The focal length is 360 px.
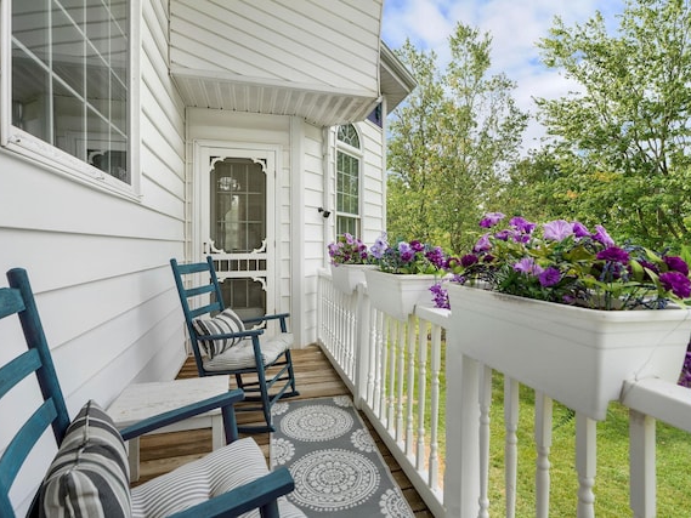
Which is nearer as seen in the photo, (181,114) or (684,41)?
(181,114)

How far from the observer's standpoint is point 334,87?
3294 millimetres

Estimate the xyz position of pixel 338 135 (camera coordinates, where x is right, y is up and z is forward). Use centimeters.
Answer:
(-9, 160, 464)

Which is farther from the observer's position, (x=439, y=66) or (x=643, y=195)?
(x=439, y=66)

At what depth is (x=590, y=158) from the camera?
661 centimetres

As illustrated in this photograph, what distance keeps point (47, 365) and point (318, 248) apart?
333 cm

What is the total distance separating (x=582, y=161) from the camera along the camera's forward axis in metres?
6.78

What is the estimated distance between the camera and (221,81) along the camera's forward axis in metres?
3.05

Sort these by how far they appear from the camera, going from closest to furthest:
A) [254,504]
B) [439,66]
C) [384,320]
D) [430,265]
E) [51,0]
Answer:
[254,504]
[51,0]
[430,265]
[384,320]
[439,66]

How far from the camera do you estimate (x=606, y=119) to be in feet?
21.2

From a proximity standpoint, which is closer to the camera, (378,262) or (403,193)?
(378,262)

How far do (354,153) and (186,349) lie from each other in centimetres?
320

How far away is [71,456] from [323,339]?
3.27 meters

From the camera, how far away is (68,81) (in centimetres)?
132

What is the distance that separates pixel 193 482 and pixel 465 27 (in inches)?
431

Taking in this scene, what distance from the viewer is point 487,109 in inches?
372

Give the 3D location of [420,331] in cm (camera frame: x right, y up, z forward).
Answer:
(34, -33, 161)

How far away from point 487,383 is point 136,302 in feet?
6.01

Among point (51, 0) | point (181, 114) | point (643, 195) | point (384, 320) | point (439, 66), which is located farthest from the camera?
point (439, 66)

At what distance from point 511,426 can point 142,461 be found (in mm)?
1965

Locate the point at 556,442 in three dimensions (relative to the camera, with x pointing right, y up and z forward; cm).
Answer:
(143, -124, 240)

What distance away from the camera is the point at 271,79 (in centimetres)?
312

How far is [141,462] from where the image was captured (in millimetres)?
1978
